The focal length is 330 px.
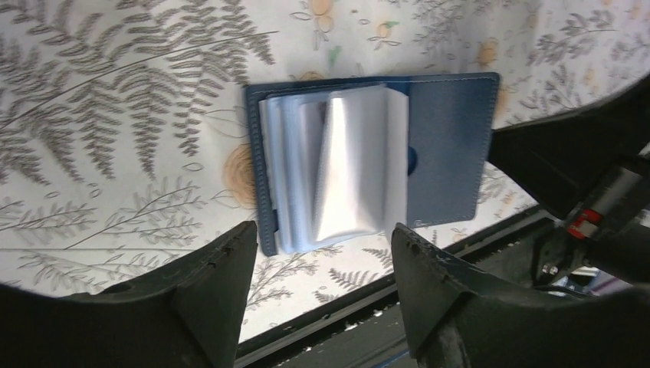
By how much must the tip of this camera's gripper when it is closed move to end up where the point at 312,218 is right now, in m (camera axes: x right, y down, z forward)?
(-0.006, -0.001, 0.046)

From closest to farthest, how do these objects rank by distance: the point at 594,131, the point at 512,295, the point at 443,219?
the point at 512,295 < the point at 594,131 < the point at 443,219

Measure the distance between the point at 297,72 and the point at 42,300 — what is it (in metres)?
0.161

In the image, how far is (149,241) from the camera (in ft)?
0.579

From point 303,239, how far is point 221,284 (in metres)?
0.102

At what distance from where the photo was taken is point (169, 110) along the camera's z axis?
0.526ft

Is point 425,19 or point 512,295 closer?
point 512,295

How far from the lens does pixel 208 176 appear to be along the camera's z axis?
179mm

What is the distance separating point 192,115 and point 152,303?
12.5 cm

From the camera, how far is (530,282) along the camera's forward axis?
364mm

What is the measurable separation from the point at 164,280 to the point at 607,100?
23.0 centimetres

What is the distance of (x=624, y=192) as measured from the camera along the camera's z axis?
0.167 m

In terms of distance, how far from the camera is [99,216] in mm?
162

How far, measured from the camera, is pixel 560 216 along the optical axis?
0.660 feet

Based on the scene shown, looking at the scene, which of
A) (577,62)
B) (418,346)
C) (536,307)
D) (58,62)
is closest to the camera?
(536,307)

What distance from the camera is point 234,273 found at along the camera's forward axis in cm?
11.2

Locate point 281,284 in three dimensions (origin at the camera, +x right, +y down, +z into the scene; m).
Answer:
(-0.030, 0.066, 0.223)

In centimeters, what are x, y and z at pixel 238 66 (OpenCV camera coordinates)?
(-4.5, -6.2, 16.7)

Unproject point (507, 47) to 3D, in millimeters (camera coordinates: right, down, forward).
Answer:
(134, -104, 241)

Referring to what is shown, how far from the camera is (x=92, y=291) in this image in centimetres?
17.2

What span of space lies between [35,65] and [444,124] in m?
0.205

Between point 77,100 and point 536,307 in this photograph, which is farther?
point 77,100

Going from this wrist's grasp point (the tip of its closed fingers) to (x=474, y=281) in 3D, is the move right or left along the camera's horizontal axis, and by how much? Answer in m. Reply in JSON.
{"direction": "right", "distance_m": 0.038}

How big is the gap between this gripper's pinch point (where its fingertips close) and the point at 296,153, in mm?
52

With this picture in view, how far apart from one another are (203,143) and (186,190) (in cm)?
2.7

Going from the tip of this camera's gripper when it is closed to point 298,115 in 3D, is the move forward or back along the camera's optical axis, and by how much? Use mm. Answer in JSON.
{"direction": "forward", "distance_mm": 28}
